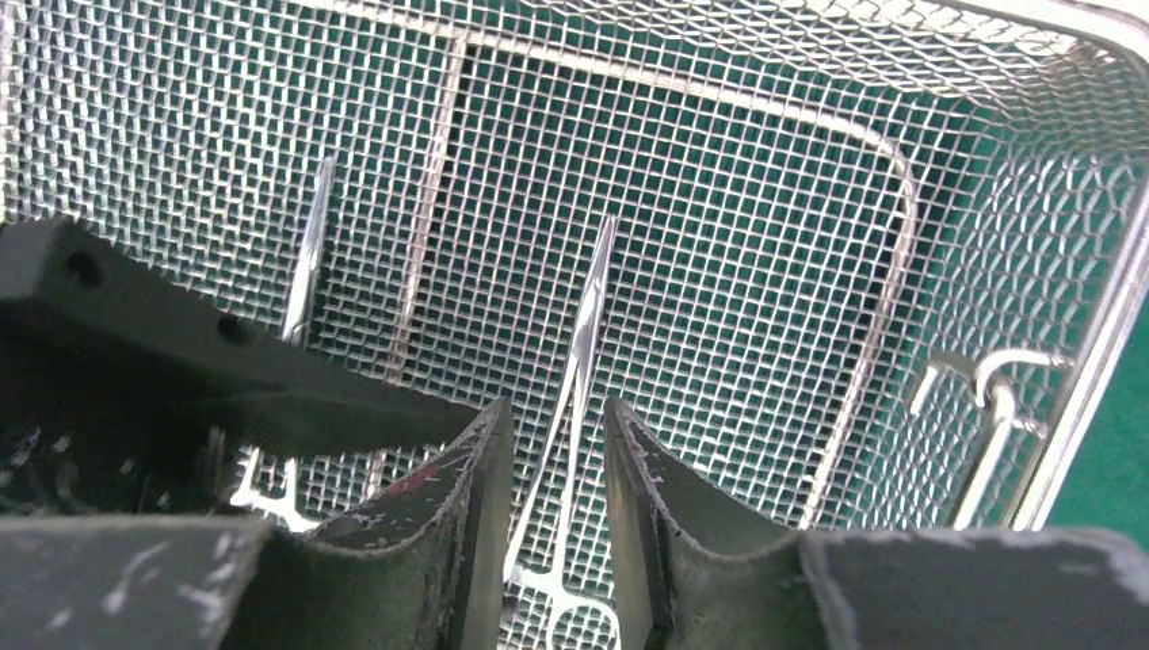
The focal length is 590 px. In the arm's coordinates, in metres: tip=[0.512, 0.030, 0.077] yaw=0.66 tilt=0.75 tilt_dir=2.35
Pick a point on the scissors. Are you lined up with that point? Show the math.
Scissors: pixel (544, 581)
Spot straight below the gripper: (578, 371)
Offset right in the picture ≈ -0.012 m
Offset up in the picture ≈ -0.079 m
Picture right, in the arm's axes = (cos(yaw), sin(yaw)) = (cos(0.66), sin(0.66)) = (0.790, 0.613)
Picture up, in the arm's axes = (-sin(yaw), cos(yaw)) = (-0.613, 0.790)
Move = offset right · picture right + offset up · picture up = -0.012 · (0.790, 0.613) + (-0.079) · (-0.613, 0.790) = (0.039, -0.070) m
New position = tip + move = (0.512, 0.030) + (0.039, -0.070) = (0.551, -0.040) m
Length of the move = √(0.039² + (-0.070)²) = 0.080 m
Lined up (within 0.02 m)? 0.080 ≥ 0.02, so no
